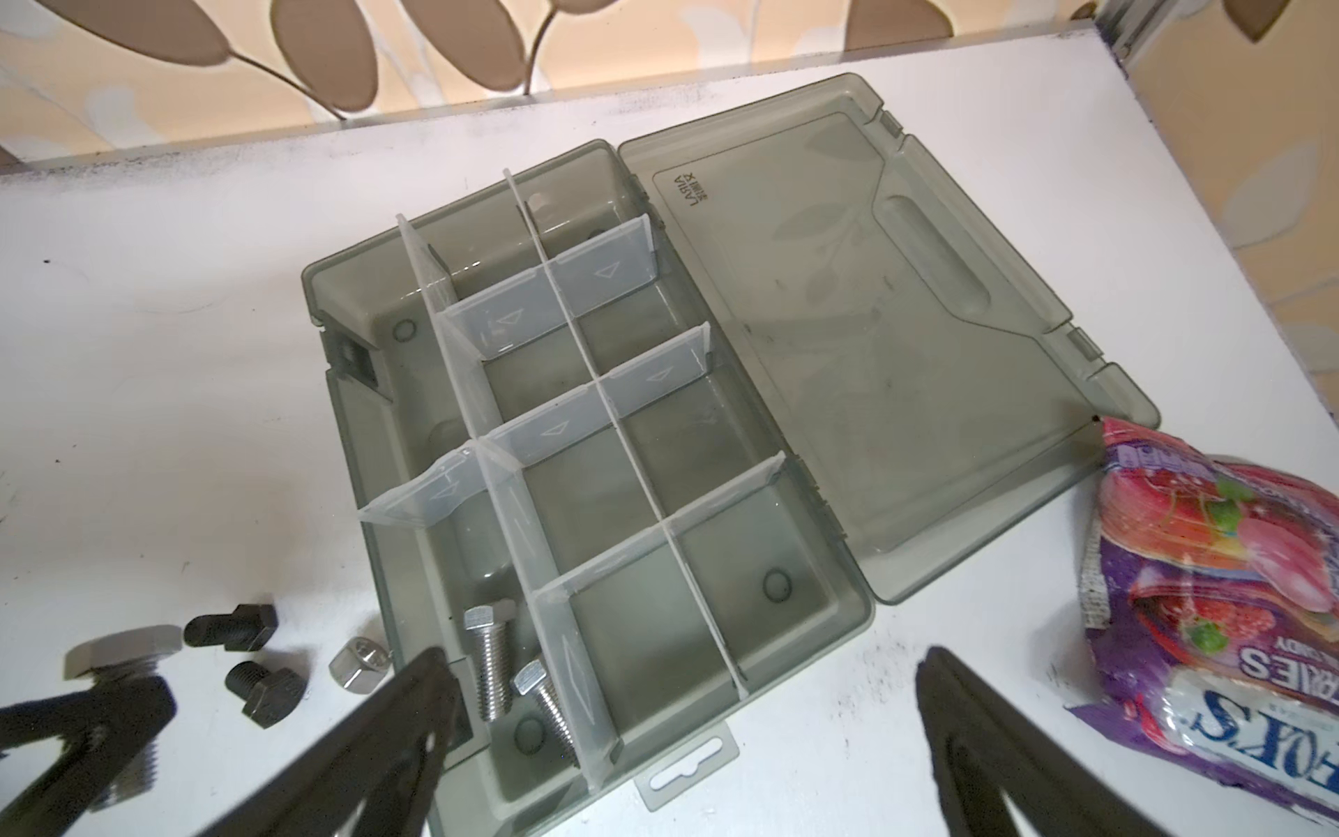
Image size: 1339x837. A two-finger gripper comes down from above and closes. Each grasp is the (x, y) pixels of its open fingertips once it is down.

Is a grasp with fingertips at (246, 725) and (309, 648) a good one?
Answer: Yes

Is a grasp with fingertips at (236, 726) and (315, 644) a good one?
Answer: Yes

